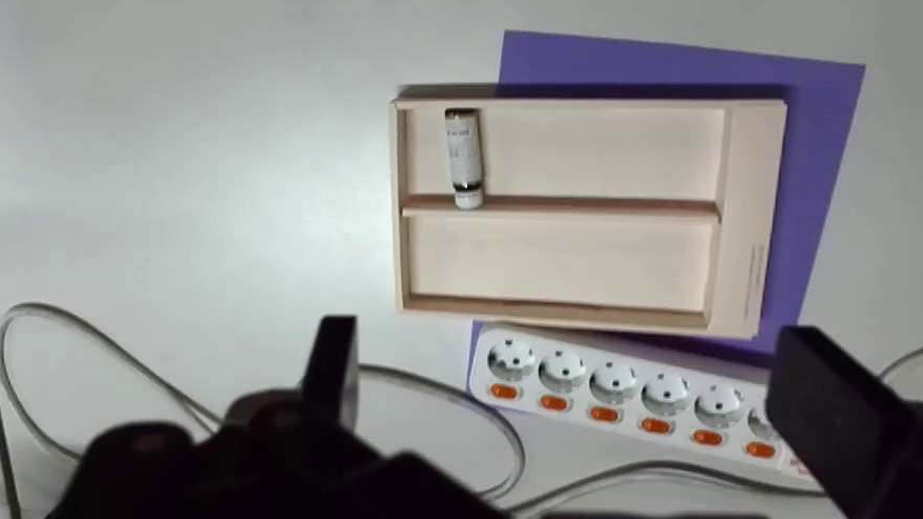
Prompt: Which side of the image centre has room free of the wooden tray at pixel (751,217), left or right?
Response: Left.

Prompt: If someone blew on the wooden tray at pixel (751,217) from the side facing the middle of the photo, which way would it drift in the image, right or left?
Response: Right.

